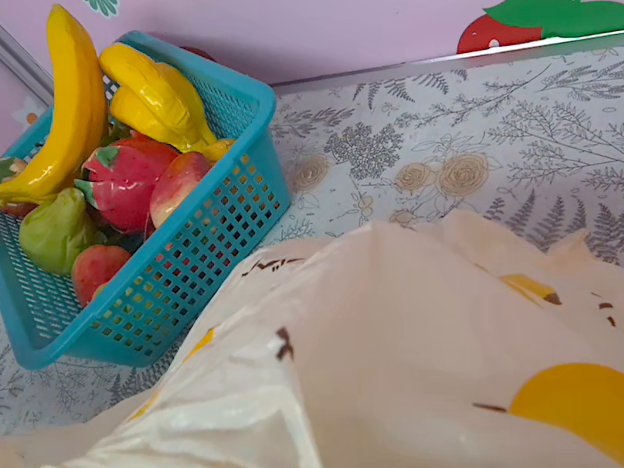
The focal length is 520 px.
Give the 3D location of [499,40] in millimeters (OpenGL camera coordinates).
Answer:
(171, 166, -480)

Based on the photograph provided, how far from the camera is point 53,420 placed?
476mm

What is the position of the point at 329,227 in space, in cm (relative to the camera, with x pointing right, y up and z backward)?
(1.4, 0.5, -44.1)

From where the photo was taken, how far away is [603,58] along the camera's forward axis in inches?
15.82

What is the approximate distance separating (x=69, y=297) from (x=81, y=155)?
0.129m

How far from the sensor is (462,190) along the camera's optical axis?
399 millimetres

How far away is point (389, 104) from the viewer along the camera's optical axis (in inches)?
19.27

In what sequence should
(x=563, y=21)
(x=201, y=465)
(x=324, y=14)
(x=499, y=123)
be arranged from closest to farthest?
(x=201, y=465)
(x=499, y=123)
(x=563, y=21)
(x=324, y=14)

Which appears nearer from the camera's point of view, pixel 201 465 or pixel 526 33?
pixel 201 465

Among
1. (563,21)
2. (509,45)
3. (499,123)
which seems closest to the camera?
(499,123)

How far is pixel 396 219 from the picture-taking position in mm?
411

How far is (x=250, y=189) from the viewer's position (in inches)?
16.48

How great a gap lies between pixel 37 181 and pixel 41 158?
0.021 meters

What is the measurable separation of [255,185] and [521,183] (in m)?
0.200

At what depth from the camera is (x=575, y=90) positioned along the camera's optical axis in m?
0.398

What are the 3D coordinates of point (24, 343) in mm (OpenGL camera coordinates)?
(-207, -73, -373)

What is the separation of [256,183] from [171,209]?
2.75 inches

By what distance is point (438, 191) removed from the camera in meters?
0.408

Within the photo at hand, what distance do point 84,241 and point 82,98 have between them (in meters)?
0.130

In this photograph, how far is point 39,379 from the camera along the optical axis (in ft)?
1.695

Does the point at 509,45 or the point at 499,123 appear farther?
the point at 509,45

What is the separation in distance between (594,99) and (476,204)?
4.41 inches

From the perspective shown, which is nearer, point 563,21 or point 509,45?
point 563,21
